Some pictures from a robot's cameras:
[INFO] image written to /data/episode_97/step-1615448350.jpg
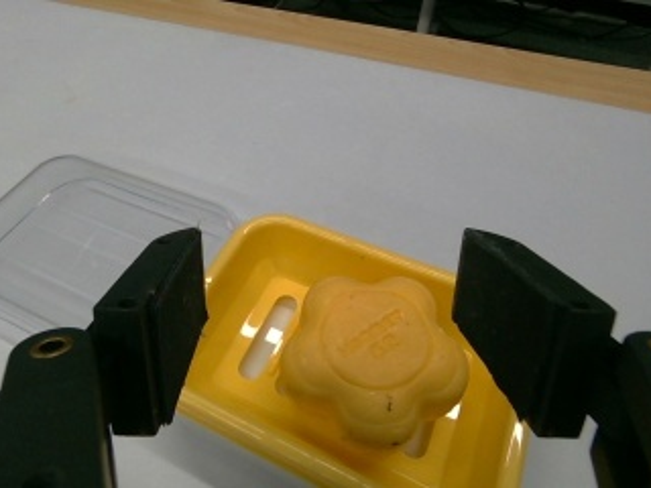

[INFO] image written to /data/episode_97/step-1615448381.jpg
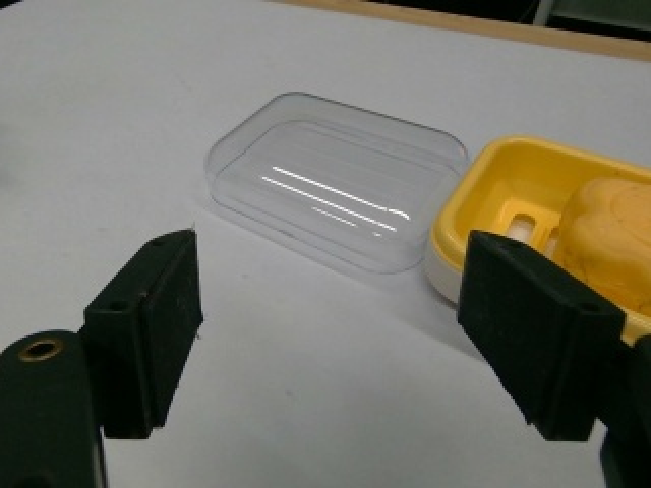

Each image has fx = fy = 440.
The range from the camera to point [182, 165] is eleven inches.
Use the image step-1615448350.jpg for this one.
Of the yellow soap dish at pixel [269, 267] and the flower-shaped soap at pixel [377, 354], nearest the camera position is the flower-shaped soap.
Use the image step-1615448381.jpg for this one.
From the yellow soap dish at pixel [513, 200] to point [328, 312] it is four inches.
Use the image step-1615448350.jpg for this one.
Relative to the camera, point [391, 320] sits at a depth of six inches.
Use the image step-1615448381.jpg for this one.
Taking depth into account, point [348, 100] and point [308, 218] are five inches apart.
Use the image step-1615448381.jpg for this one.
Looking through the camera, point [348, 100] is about twelve inches away.
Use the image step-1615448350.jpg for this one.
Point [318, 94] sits twelve inches from the camera.
